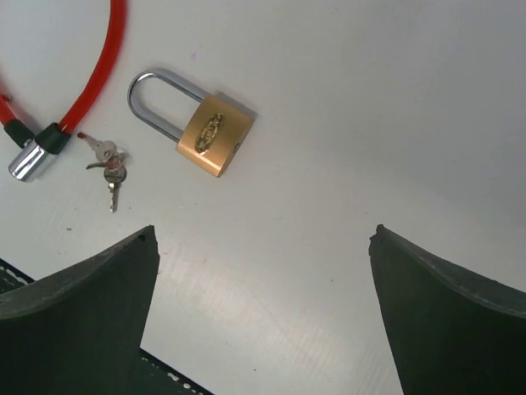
<question>With scissors working down from the picture's top, which of the key seen at [114, 176] or the silver shackle do they reach first?
(A) the silver shackle
(B) the key</question>
<answer>(A)</answer>
<question>Seen from behind a backlit sign showing this photo, does the key seen at [114, 176] appear to the right or left of the brass padlock?
(A) right
(B) left</question>
<answer>(A)</answer>
<question>A hand reaching in from which edge of the photo is more likely to knock the silver shackle, left or right?
(A) right
(B) left</question>
<answer>(B)</answer>
<question>For a person facing the camera, which one is on their left, the key seen at [114, 176] or the brass padlock?
(A) the brass padlock
(B) the key</question>
<answer>(A)</answer>
<question>After a vertical flip (top swapped with bottom), which half of the image would the silver shackle be in, left or right?
(A) right
(B) left</question>
<answer>(B)</answer>
